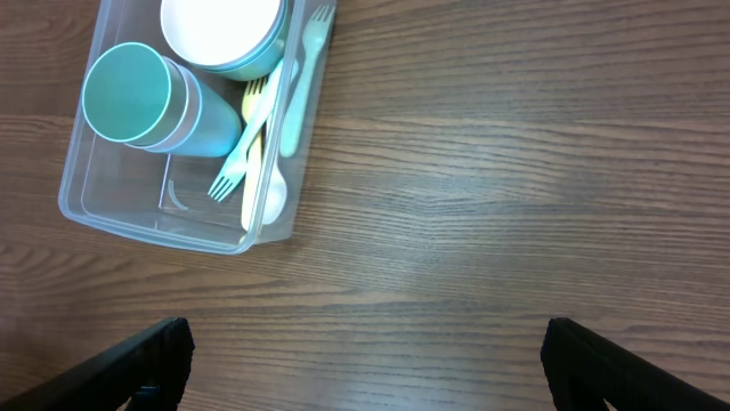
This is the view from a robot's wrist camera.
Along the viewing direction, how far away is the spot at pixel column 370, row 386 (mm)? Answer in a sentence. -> From the viewpoint of this photo, the spot at pixel column 370, row 386 is 333 mm away.
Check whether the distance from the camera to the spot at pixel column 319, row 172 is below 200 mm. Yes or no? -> No.
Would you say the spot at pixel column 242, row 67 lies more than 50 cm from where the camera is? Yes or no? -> No.
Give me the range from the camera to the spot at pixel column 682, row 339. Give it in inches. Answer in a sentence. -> The spot at pixel column 682, row 339 has a depth from the camera of 11.2 in.
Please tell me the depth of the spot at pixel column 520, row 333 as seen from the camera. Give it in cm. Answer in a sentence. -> The estimated depth of the spot at pixel column 520, row 333 from the camera is 31.0 cm.
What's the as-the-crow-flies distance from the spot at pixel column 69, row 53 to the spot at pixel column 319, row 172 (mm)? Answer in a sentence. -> The Euclidean distance from the spot at pixel column 69, row 53 to the spot at pixel column 319, row 172 measures 367 mm.
